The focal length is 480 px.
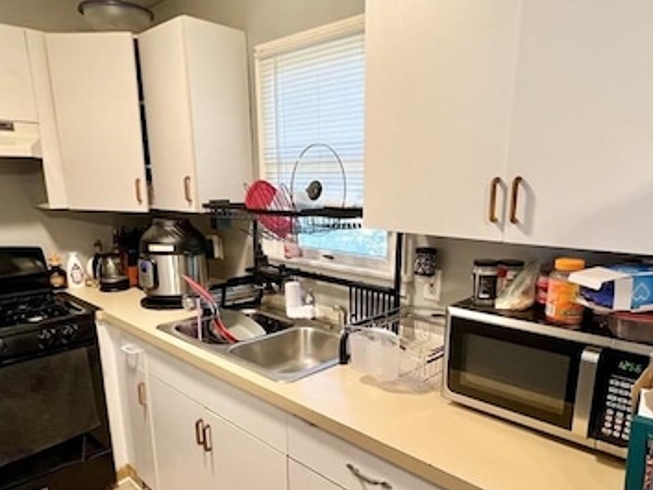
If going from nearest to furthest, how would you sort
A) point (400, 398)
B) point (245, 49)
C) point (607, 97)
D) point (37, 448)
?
1. point (607, 97)
2. point (400, 398)
3. point (37, 448)
4. point (245, 49)

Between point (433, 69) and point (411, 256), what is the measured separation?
0.67 metres

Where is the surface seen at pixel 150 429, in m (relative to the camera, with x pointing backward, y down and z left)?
(-2.06, 0.82, 0.76)

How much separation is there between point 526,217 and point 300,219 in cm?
92

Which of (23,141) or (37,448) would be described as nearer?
(37,448)

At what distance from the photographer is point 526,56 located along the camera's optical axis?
1.07 meters

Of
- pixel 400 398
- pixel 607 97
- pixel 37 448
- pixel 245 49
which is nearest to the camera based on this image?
pixel 607 97

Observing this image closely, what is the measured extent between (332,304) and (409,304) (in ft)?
1.39

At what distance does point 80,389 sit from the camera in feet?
6.85

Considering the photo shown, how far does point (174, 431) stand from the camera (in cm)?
189

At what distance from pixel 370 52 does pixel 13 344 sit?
67.6 inches

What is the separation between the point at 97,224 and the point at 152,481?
1502mm

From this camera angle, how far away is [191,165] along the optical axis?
2222mm

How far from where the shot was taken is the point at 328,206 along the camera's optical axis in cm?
199

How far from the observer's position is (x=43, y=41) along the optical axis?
95.3 inches

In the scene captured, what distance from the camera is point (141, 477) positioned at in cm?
225

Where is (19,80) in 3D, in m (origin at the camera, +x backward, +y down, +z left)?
(-2.36, -0.71, 1.37)

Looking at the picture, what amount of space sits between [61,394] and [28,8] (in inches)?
75.2

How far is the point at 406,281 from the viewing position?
1744 millimetres

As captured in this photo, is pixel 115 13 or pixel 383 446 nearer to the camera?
pixel 383 446

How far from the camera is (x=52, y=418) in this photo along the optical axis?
6.56ft

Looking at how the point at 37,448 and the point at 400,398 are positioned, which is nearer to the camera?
the point at 400,398

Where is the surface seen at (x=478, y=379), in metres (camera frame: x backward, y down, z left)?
(-1.17, 0.35, -0.39)
